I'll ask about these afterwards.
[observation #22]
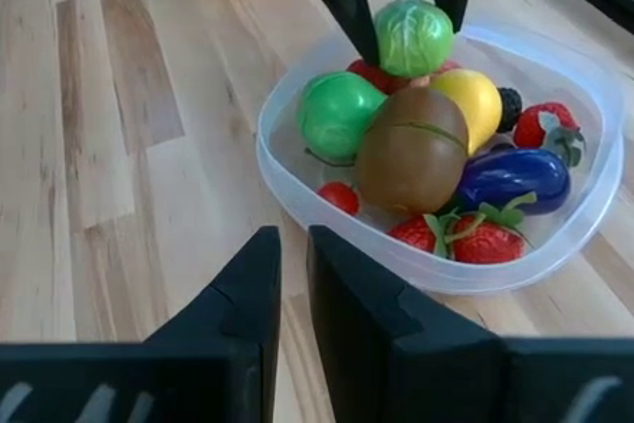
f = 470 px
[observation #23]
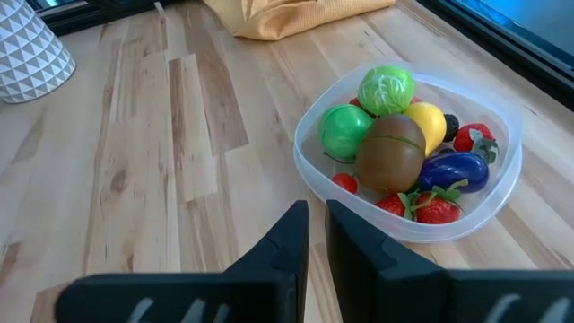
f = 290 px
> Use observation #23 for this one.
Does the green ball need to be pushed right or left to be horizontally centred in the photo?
left
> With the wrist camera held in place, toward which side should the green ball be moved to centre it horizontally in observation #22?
left
